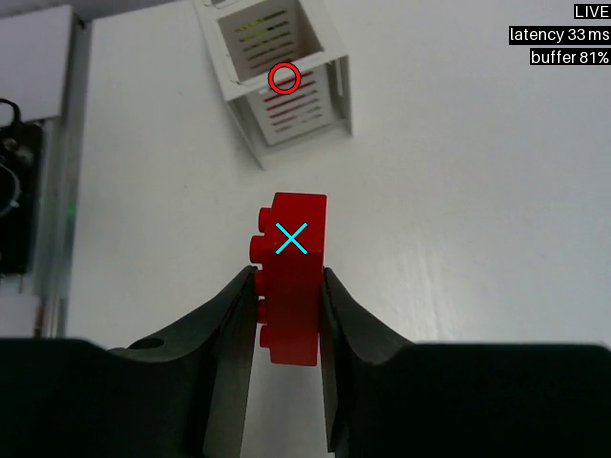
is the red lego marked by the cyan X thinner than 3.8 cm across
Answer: yes
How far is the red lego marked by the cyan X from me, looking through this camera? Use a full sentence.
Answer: Seen from the camera, the red lego marked by the cyan X lies at a depth of 11.9 cm.
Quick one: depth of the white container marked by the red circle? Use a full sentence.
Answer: The white container marked by the red circle sits 30.3 cm from the camera.
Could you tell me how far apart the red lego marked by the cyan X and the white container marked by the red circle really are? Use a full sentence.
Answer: A straight line from the red lego marked by the cyan X to the white container marked by the red circle would be 22.5 cm long.
